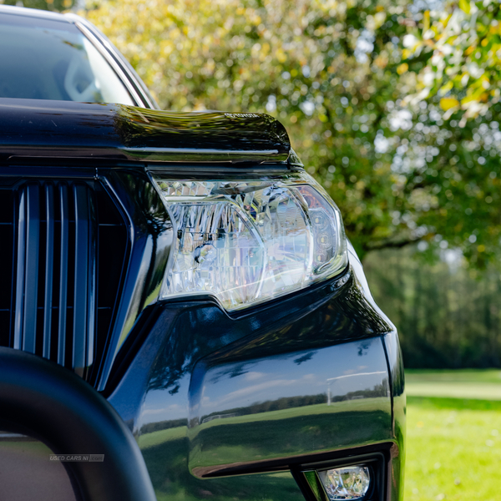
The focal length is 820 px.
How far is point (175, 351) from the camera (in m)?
1.429
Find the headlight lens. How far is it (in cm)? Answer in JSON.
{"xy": [250, 238], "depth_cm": 154.7}
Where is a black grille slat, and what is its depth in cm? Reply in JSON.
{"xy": [81, 280], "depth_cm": 144.1}
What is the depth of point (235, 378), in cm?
142.9
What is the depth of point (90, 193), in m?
1.505
